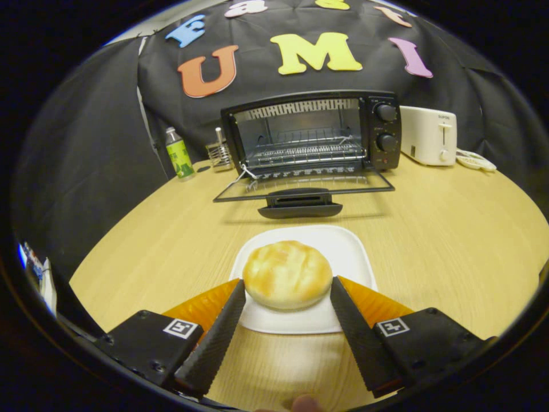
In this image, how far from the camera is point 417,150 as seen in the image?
0.31 meters

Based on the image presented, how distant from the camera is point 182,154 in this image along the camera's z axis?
491 mm

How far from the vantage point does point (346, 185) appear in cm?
30.6

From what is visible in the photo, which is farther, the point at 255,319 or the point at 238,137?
the point at 238,137

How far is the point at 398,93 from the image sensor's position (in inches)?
18.34

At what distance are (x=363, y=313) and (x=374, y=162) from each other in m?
0.31

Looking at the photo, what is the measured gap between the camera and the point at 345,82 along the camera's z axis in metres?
0.50

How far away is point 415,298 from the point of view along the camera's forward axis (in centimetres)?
10.2

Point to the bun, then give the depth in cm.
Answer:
(287,274), 12.3 cm

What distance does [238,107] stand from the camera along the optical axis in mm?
289

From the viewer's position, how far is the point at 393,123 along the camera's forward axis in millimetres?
244

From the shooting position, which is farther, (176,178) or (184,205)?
(176,178)

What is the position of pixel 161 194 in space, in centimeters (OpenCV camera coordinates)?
(-34.0, -3.9, 47.4)

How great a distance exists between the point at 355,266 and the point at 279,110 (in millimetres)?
302

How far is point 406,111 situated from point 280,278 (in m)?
0.48

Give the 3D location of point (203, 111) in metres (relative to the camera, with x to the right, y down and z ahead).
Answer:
(-0.311, -0.462, 0.642)

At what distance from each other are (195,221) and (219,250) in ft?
0.35

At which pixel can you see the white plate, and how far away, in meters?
(352,252), 0.171 meters

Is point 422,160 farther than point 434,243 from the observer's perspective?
Yes
